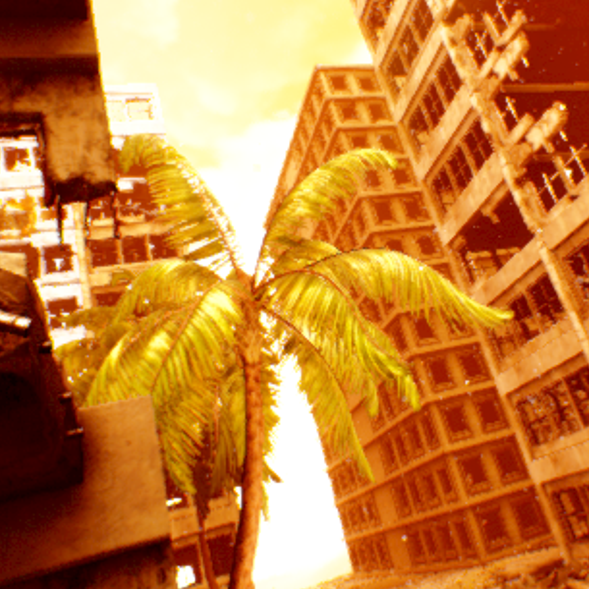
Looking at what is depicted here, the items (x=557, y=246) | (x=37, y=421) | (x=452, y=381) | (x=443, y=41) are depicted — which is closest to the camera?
(x=37, y=421)

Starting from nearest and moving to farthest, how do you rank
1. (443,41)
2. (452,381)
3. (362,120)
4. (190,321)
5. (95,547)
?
(95,547) → (190,321) → (443,41) → (452,381) → (362,120)

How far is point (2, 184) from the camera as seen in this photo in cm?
3223

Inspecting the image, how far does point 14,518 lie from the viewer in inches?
116

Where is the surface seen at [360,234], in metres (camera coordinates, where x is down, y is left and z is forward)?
(-4.53, -5.03, 44.70)

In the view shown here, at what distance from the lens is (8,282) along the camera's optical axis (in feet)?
5.33

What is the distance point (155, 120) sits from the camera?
35864 millimetres

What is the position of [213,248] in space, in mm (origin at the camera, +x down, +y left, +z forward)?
(-694, 1094, 8872)

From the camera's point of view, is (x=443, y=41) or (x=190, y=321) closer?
(x=190, y=321)

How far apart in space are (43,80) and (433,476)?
39.0 meters

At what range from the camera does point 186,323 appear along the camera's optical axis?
278 inches

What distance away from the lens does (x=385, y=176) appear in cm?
4493

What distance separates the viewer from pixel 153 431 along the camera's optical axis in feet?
10.6

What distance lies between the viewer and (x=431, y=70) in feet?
74.5

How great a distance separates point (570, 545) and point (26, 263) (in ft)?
70.5

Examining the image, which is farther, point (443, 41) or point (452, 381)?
point (452, 381)

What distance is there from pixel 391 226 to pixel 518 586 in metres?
29.0

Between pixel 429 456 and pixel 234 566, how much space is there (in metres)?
33.1

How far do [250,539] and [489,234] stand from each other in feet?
62.3

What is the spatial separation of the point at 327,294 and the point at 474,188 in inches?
617

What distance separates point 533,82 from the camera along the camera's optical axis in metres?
25.5

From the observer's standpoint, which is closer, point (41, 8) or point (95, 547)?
point (95, 547)

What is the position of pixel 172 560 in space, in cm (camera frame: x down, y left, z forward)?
(127, 56, 316)
